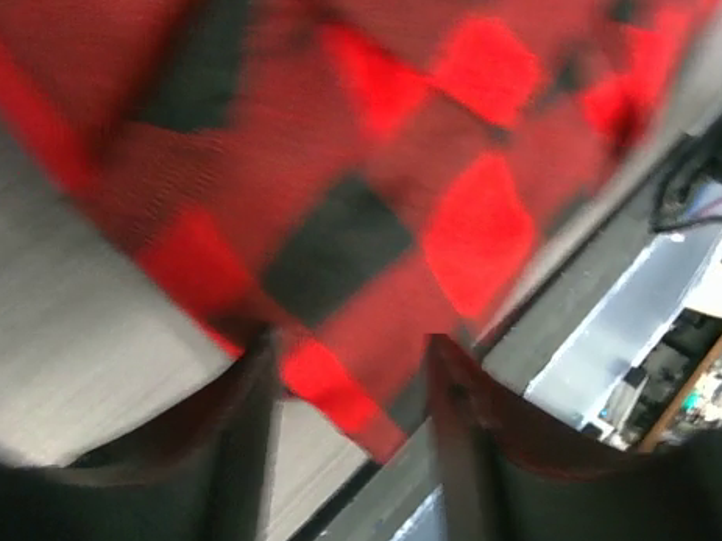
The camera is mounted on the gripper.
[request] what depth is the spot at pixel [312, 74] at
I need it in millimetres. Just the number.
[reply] 115
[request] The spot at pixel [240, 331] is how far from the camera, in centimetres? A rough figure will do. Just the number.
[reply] 15
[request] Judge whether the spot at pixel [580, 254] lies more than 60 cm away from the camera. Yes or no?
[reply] no
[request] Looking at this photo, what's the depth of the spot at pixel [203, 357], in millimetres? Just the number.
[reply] 180
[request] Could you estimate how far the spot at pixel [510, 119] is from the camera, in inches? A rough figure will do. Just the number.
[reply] 7
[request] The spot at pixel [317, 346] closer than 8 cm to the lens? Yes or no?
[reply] no
